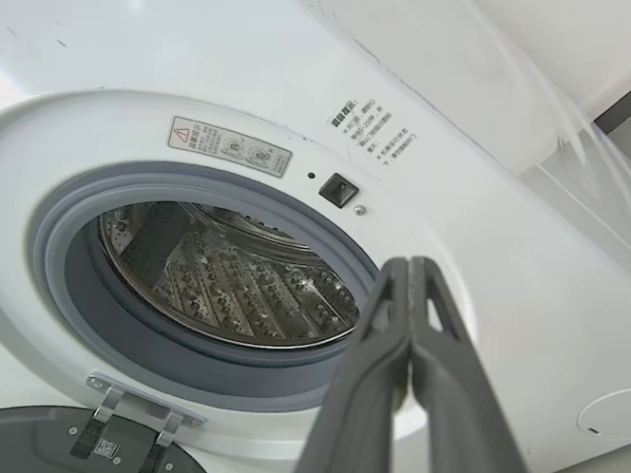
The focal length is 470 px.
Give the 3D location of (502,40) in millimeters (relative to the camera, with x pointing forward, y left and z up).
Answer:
(643, -267, 285)

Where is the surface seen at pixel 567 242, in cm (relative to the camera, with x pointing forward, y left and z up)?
(31.4, -18.2, -0.4)

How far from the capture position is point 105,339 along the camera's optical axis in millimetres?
538

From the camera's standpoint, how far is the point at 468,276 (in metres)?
0.351

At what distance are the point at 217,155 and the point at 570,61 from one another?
0.724 m

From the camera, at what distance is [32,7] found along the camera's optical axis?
0.946 feet

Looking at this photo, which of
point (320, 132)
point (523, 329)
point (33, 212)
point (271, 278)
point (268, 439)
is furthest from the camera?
point (271, 278)

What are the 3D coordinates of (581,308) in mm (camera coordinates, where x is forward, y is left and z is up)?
(352, -217, -59)

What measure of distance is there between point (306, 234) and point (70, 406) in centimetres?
38.3

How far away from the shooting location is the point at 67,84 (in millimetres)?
316

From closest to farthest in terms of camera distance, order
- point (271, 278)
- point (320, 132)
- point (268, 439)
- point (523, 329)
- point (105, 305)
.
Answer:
1. point (320, 132)
2. point (523, 329)
3. point (105, 305)
4. point (268, 439)
5. point (271, 278)

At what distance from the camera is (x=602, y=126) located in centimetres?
83.6

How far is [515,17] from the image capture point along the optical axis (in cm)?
75.8

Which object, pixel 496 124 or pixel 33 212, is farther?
pixel 33 212

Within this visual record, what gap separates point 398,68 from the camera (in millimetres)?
275

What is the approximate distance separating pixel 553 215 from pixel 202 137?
0.249m

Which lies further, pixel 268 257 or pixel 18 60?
pixel 268 257

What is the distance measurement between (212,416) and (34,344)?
211 millimetres

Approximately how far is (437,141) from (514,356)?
0.772 ft

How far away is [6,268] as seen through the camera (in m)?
0.484

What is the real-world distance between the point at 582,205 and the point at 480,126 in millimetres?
126

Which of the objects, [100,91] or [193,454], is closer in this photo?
[100,91]

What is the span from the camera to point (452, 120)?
0.924 feet
